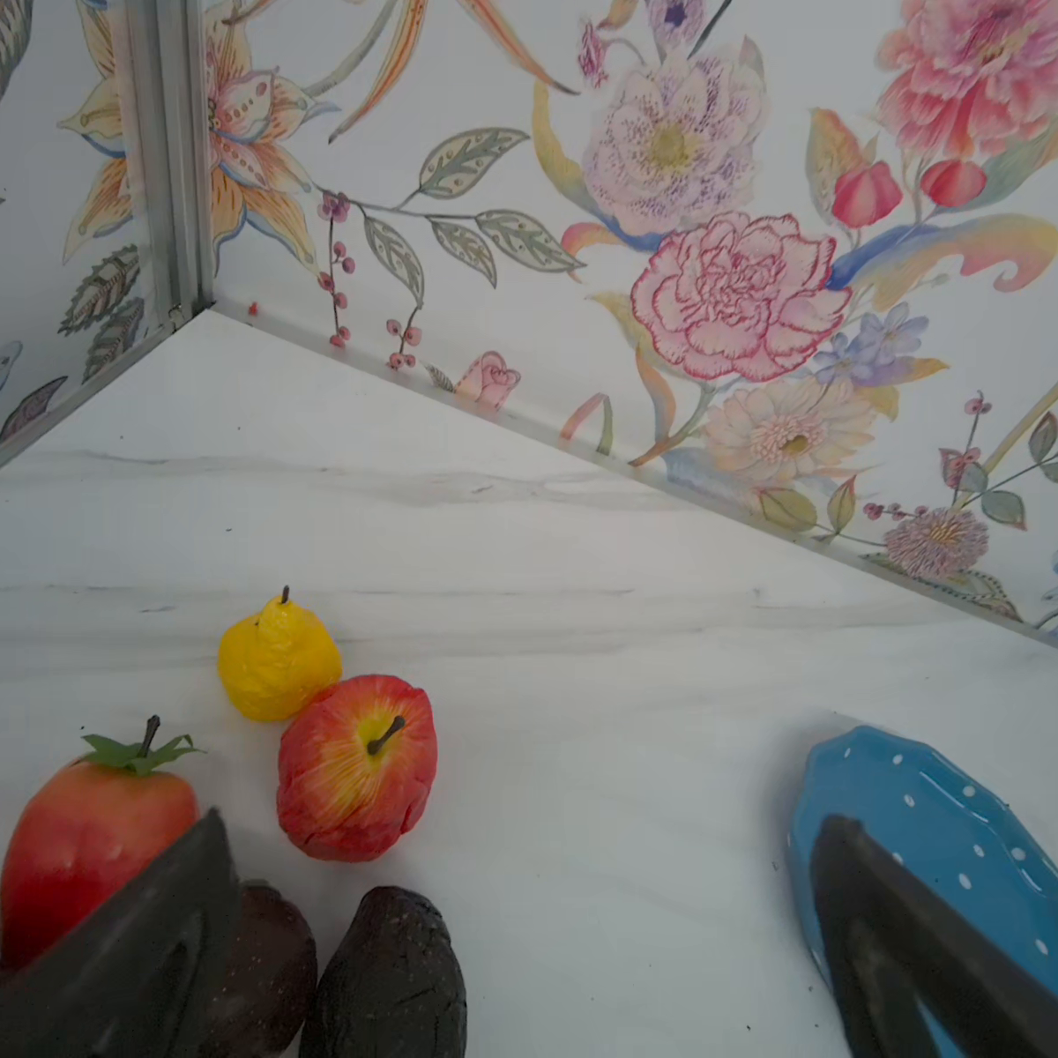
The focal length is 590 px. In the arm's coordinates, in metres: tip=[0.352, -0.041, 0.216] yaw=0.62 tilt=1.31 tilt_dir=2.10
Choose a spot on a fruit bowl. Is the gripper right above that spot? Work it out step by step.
Fruit bowl: at (904, 778)
Going straight down, the gripper lands at: (376, 1027)
Error right in the image ≈ 0.320 m
Error up in the image ≈ 0.134 m
Image right, in the arm's axes = (cos(yaw), sin(yaw)) = (cos(0.62), sin(0.62)) = (0.814, 0.581)
Image up, in the arm's axes = (-sin(yaw), cos(yaw)) = (-0.581, 0.814)
Move = error right · image right + error up · image up = 0.320 · (0.814, 0.581) + 0.134 · (-0.581, 0.814) = (0.183, 0.295) m
Goal = tip + move = (0.352, -0.041) + (0.183, 0.295) = (0.535, 0.254) m
Distance to move = √(0.183² + 0.295²) = 0.347 m
Lined up (within 0.02 m)? 0.347 ≥ 0.02, so no
